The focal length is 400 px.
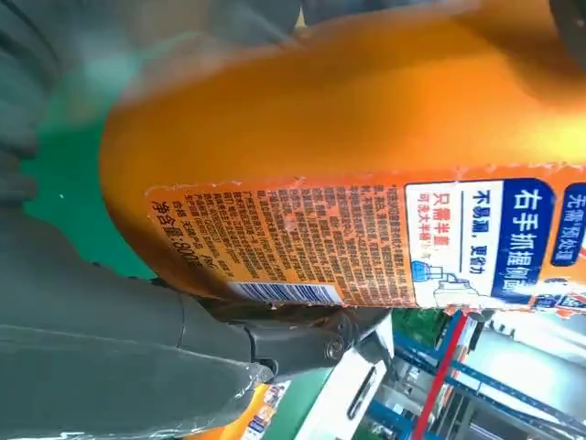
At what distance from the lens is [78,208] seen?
276 millimetres

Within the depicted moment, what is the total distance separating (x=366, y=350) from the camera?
3.232 feet

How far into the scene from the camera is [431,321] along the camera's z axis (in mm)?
2564

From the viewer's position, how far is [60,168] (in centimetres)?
25.7

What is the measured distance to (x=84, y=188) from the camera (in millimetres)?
275
